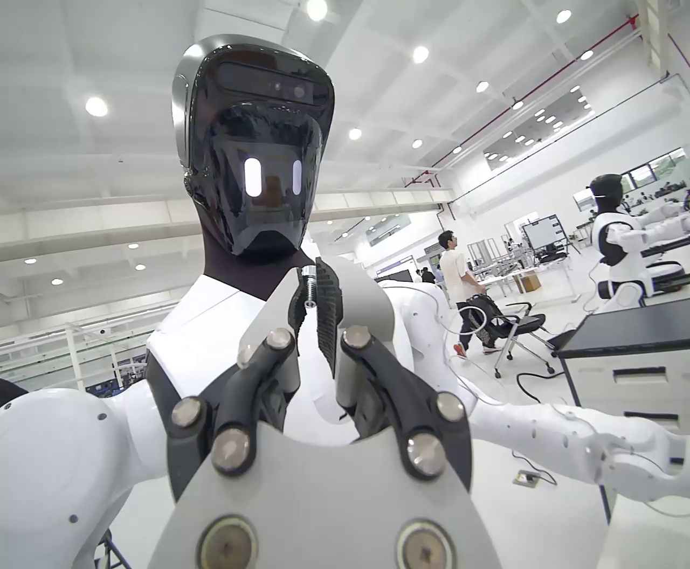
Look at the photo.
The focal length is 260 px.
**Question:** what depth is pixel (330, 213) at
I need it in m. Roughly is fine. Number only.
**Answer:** 6.6

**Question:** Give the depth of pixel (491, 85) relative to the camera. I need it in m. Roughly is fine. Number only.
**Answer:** 5.1

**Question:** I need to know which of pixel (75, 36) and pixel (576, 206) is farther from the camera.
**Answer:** pixel (576, 206)

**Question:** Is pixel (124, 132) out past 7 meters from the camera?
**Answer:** No

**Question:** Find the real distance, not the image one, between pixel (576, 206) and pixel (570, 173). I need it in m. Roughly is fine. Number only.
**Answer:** 0.8

